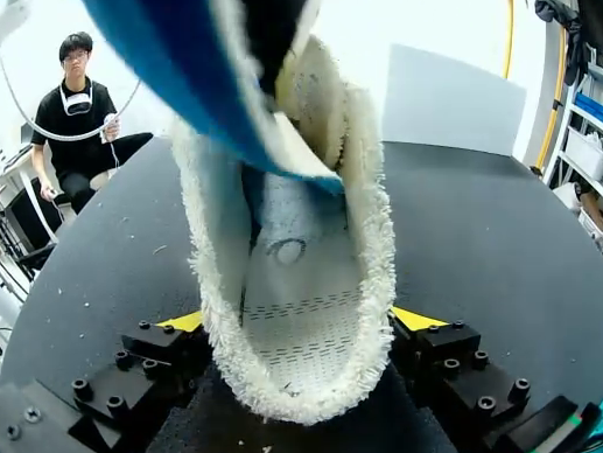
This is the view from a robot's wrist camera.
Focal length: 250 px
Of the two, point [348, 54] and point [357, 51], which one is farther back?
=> point [348, 54]
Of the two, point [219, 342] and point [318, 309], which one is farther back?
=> point [318, 309]
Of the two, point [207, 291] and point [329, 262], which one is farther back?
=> point [329, 262]
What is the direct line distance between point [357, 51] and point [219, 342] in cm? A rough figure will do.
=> 48
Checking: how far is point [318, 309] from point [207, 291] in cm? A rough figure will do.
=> 6
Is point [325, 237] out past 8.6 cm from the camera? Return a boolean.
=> true
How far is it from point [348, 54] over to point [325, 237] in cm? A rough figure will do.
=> 46
